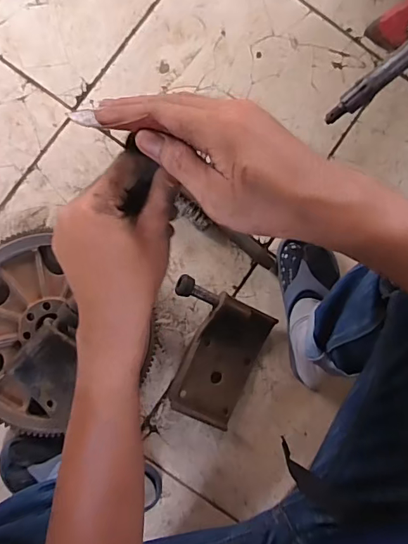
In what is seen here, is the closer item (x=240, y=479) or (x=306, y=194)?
(x=306, y=194)

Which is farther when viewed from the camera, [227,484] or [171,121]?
[227,484]

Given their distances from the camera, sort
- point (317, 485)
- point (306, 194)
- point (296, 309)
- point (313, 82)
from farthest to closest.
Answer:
1. point (313, 82)
2. point (296, 309)
3. point (317, 485)
4. point (306, 194)

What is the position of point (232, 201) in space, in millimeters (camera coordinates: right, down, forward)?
(16, -40, 257)

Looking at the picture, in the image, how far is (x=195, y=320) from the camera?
0.769 metres

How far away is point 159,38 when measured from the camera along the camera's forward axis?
79.9 cm

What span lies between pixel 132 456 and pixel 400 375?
0.241m

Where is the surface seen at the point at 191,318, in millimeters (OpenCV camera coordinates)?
(-22, 78, 766)

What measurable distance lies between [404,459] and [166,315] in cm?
43.2

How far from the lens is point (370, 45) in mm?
824

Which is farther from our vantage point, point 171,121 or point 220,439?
point 220,439

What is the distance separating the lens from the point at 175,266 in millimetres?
768

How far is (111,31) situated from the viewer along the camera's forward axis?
79.5cm

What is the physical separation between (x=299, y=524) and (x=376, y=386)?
0.549 ft

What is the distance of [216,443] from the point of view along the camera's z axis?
2.439 feet

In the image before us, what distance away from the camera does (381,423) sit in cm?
42.5

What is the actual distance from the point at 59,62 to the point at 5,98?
111mm

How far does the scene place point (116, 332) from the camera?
281 millimetres

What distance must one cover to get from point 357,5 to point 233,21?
23.3cm

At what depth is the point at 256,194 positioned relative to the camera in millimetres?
254

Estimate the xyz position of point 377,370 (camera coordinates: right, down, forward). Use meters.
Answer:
(0.162, 0.091, 0.420)

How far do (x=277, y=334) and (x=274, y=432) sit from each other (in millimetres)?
162

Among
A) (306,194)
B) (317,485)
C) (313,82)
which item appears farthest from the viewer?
(313,82)
